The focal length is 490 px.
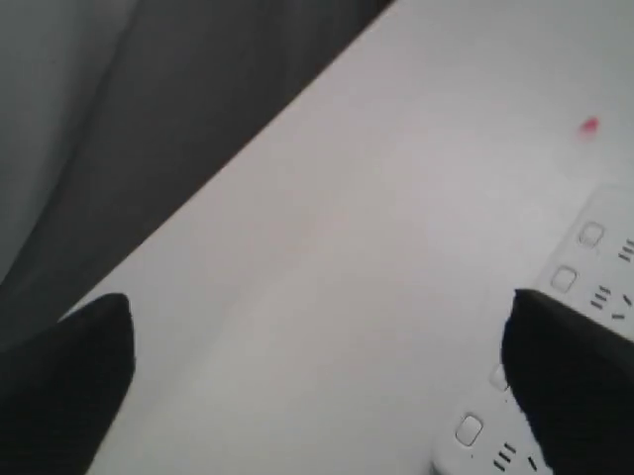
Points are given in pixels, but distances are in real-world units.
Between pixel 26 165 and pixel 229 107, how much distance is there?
1.152 feet

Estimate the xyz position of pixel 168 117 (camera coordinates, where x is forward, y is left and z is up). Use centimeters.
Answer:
(80.5, 24.0, 16.2)

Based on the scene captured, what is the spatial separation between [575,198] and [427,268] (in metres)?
0.138

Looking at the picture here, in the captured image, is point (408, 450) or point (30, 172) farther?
point (30, 172)

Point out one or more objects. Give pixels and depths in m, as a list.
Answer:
- strip (594, 267): 0.352 m

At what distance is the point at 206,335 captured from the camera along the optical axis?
446 mm

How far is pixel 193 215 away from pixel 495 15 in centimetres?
41.2

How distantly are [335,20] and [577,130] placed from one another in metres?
0.655

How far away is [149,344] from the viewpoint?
1.498 ft

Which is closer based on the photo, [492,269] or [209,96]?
[492,269]

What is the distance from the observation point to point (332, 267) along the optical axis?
1.467 ft

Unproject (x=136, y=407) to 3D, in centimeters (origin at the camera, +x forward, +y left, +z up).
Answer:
(42.6, 15.5, -16.6)

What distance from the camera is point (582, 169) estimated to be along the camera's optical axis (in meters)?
0.430

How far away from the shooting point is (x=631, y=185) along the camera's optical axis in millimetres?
411

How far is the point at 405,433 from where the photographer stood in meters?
0.355

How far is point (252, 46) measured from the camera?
0.879 meters

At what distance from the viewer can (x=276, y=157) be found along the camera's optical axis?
1.781ft

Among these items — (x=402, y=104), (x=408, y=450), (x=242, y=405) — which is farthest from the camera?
(x=402, y=104)
